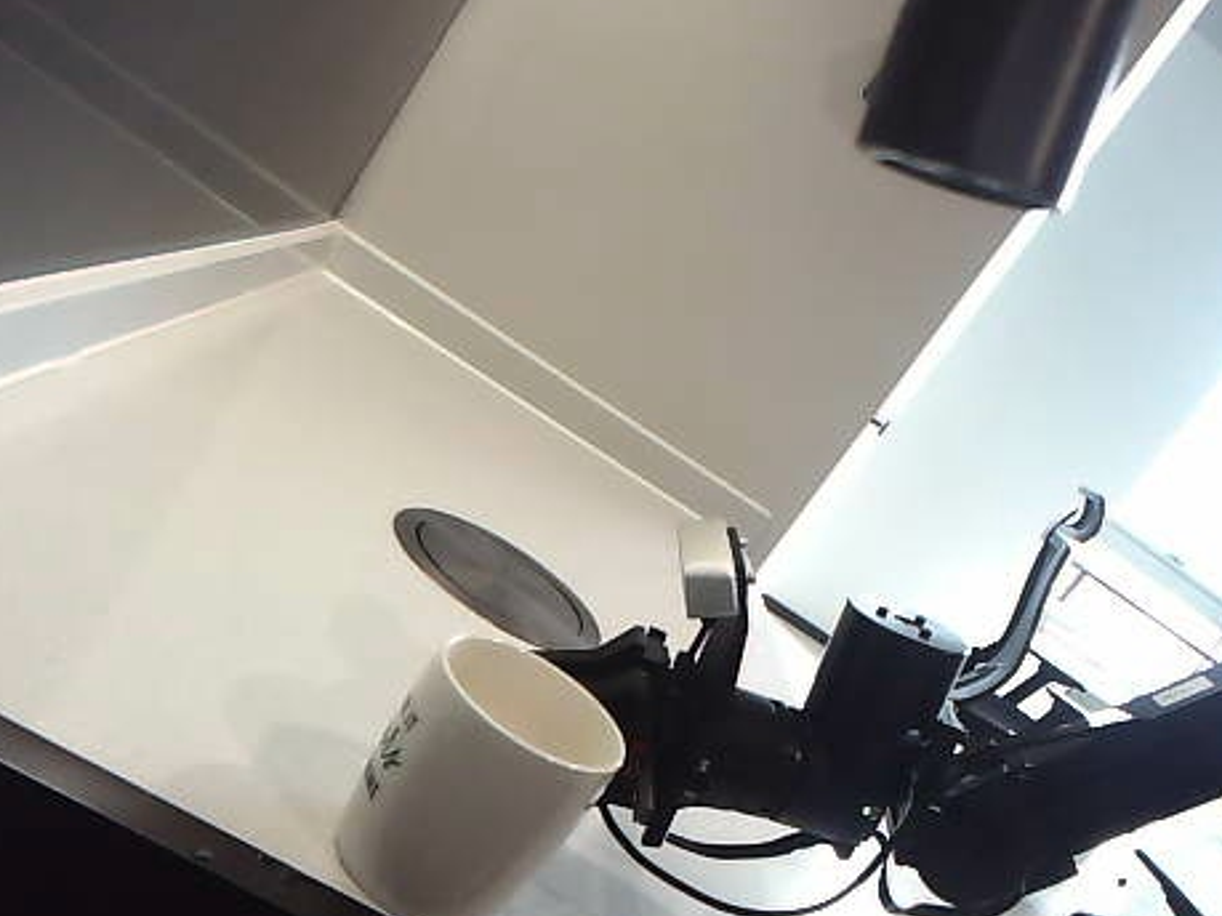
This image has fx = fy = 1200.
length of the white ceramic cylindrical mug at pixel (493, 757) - 0.117 m
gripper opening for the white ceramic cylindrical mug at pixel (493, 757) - 0.080 m
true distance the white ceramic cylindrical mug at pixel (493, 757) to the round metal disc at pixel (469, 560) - 0.418 m
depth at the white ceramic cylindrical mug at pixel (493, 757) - 0.448 m
